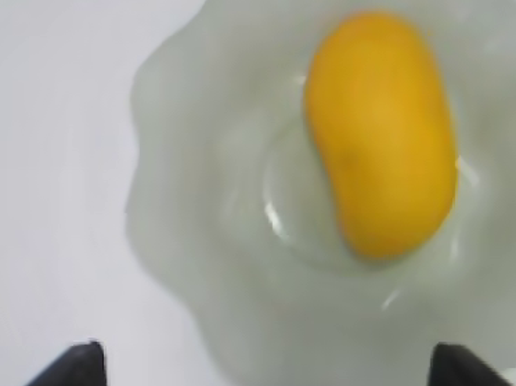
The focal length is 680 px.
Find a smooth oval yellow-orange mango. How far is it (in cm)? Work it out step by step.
Pixel: (378, 111)
Opposite edges: (348, 19), (418, 245)
Apparent span = sqrt((418 - 348)^2 + (245 - 19)^2) = 237 px
Real span: about 10.7 cm
Distance from the camera = focal length * real span / apparent span = 680 * 10.7 / 237 = 30.7 cm
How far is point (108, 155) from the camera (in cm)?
34.7
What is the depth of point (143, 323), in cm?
33.4
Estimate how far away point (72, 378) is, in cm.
10.2
